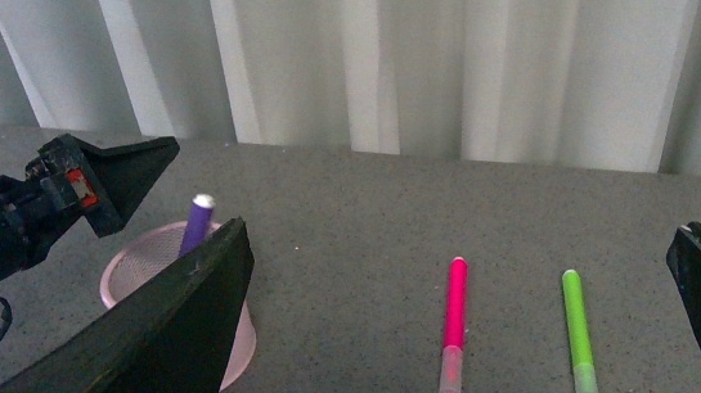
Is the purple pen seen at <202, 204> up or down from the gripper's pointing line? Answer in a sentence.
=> In the gripper's frame, the vertical direction toward the purple pen seen at <202, 204> is down.
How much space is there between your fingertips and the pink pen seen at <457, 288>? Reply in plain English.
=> Straight-line range from the fingertips to the pink pen seen at <457, 288>: 36.2 centimeters.
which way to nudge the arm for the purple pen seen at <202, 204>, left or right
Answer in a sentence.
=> Relative to my fingers, the purple pen seen at <202, 204> is on my left.
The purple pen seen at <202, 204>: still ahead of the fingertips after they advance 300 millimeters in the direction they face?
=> No.
